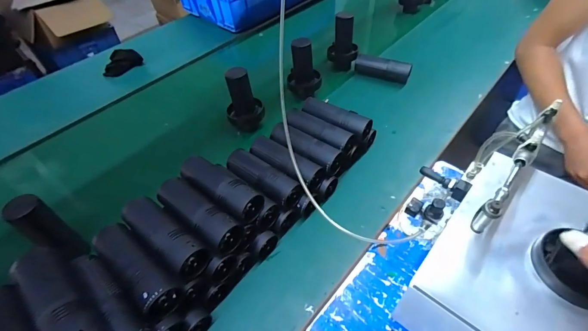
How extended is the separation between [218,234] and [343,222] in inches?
10.85

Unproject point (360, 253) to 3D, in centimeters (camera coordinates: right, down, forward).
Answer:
(12.5, 16.6, 57.9)

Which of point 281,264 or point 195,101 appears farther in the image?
point 195,101

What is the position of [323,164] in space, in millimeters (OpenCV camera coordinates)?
(58, -1, 610)

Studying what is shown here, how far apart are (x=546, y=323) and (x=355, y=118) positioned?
1.513 ft

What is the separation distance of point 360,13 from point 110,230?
5.814 feet

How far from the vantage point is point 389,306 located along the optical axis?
1.740 feet

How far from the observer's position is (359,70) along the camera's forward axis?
0.98m

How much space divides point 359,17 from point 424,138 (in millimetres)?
1289

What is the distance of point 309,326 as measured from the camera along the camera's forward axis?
1.678 feet

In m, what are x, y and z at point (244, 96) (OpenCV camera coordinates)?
(-0.125, -0.176, 0.777)

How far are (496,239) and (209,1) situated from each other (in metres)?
1.24

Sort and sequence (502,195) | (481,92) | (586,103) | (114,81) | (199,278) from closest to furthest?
(502,195), (199,278), (586,103), (481,92), (114,81)

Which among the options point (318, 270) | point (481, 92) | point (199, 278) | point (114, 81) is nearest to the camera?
point (199, 278)

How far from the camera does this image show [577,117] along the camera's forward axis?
62.5cm

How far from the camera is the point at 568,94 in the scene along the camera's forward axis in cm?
65.8

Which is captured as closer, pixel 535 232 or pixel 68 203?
pixel 535 232

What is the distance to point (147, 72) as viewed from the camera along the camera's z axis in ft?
3.59

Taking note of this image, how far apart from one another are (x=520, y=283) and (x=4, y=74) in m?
2.72

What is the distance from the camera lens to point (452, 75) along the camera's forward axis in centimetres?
95.2

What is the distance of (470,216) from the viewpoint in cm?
46.4

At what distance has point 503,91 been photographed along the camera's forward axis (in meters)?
0.87

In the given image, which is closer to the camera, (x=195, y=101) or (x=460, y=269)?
(x=460, y=269)
